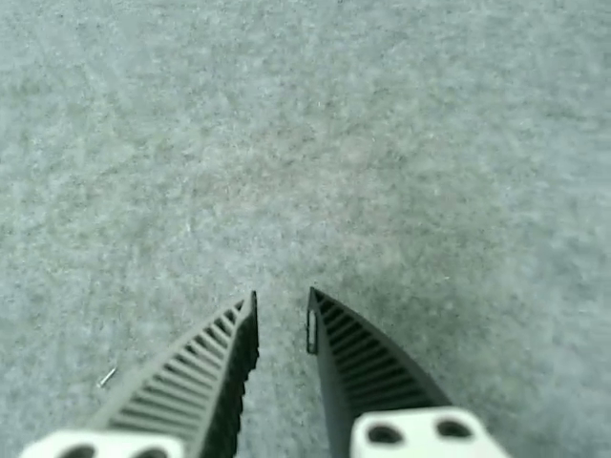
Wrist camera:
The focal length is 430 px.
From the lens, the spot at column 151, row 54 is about 22.9 cm away.
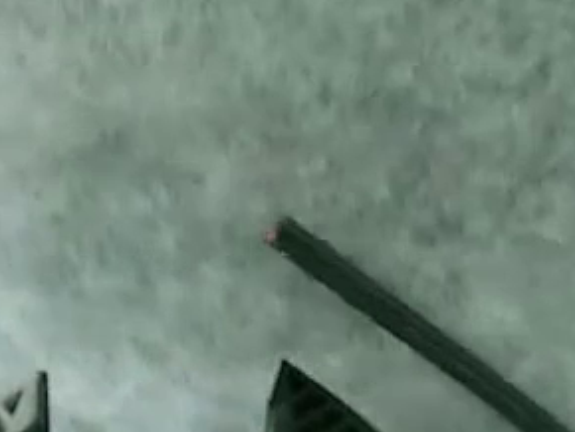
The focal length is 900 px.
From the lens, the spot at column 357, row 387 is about 12.8 cm away.
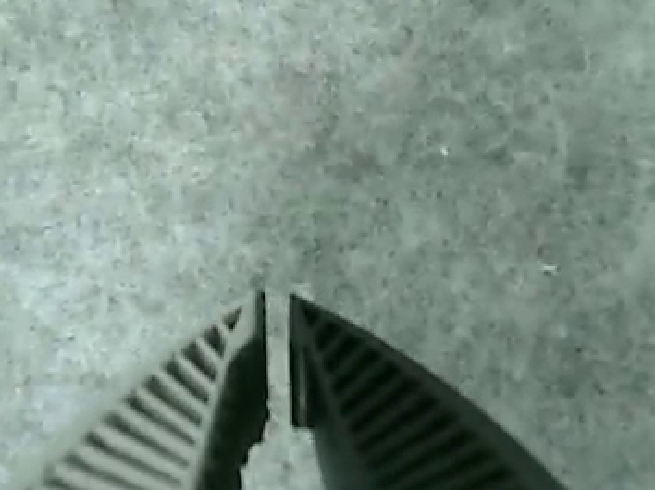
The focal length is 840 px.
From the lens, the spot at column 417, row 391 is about 10.1 cm away.
